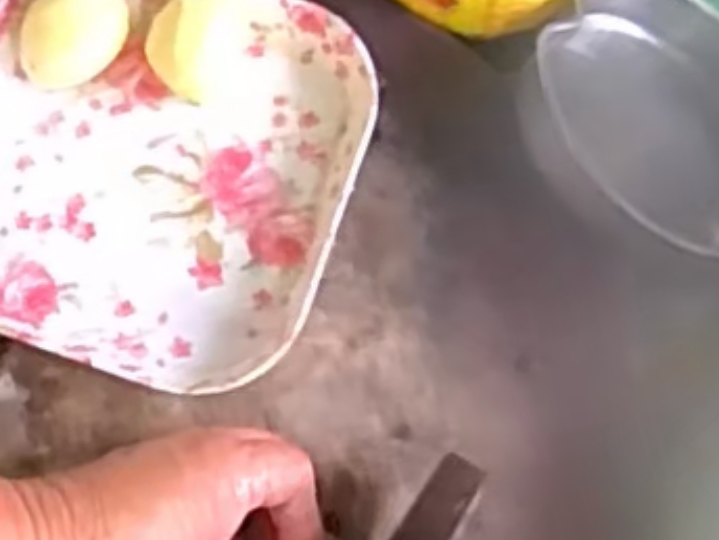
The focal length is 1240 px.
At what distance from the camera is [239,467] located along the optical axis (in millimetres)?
448

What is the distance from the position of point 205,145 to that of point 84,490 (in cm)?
17.3

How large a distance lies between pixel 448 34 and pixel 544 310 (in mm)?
134

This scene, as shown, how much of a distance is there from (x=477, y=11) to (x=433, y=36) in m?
0.02

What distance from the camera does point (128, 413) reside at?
51.4 centimetres

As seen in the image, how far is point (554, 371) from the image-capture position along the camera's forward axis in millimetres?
524

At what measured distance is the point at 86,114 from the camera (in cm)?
54.5

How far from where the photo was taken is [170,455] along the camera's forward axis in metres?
0.44

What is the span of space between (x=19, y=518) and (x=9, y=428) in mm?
117

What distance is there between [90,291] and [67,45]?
105mm

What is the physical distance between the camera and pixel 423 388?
522 millimetres

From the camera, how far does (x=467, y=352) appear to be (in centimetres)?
52.7

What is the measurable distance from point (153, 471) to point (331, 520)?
98 millimetres

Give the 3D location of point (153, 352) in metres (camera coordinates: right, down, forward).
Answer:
(-0.086, 0.034, 0.515)

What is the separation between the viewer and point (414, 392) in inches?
20.53

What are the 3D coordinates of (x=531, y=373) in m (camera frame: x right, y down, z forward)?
(0.071, 0.042, 0.524)

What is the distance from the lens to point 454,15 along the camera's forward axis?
55.9cm

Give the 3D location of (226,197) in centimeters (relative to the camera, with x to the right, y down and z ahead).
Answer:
(-5.8, -3.1, 53.5)
